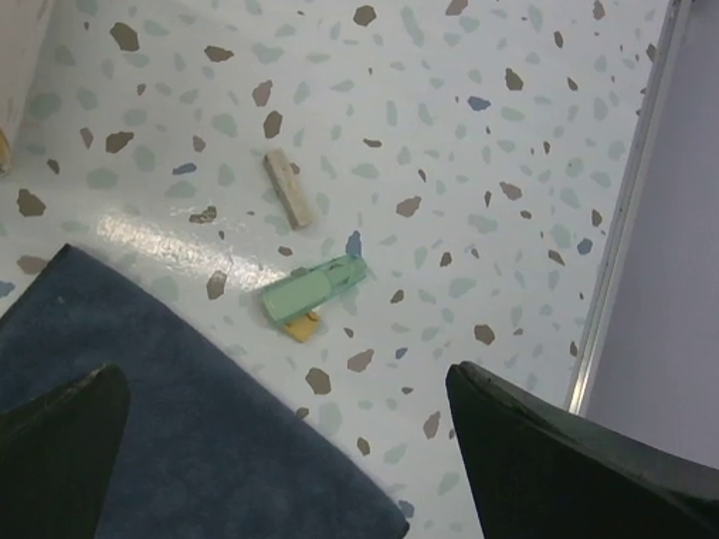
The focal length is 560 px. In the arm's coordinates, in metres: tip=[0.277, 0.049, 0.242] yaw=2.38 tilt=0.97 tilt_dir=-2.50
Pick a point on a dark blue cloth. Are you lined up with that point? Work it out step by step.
Dark blue cloth: at (240, 524)
Going straight down, the gripper lands at: (207, 349)
Error right in the image: about 0.023 m
Error up in the image: about -0.115 m
Image right, in the arm's axes = (cos(yaw), sin(yaw)) = (cos(2.38), sin(2.38)) = (-0.724, 0.690)
Image up, in the arm's axes = (-sin(yaw), cos(yaw)) = (-0.690, -0.724)
Move = error right * image right + error up * image up = 0.023 * (-0.724, 0.690) + (-0.115) * (-0.690, -0.724) = (0.063, 0.099) m
Goal = tip + move = (0.277, 0.049) + (0.063, 0.099) = (0.340, 0.148) m
Distance to move = sqrt(0.063^2 + 0.099^2) = 0.117 m
Lined up (within 0.02 m)? 0.117 >= 0.02, so no
